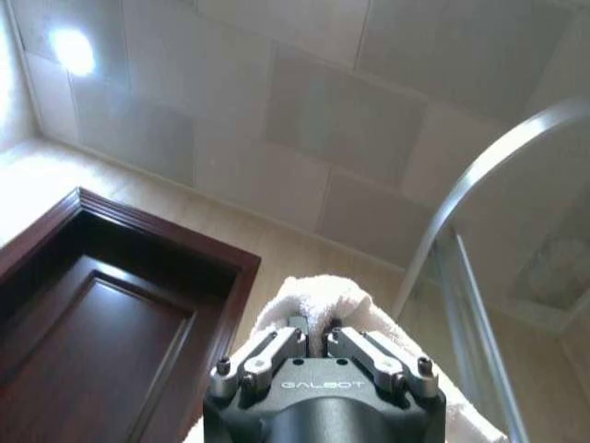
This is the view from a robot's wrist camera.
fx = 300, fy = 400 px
Please report the distance between the lens and the spot at pixel (459, 263). Answer in a sentence. The estimated depth of the spot at pixel (459, 263) from the camera is 80 cm.
Depth of the spot at pixel (127, 189) from the viewer? Answer in a sentence. Along the camera's viewing axis, the spot at pixel (127, 189) is 139 cm out.
From where this photo was taken, how far away is the spot at pixel (191, 326)? Answer in a sentence. The distance between the lens and the spot at pixel (191, 326) is 113 cm.
Has the spot at pixel (159, 141) got more than 60 cm of space between it and the camera? Yes
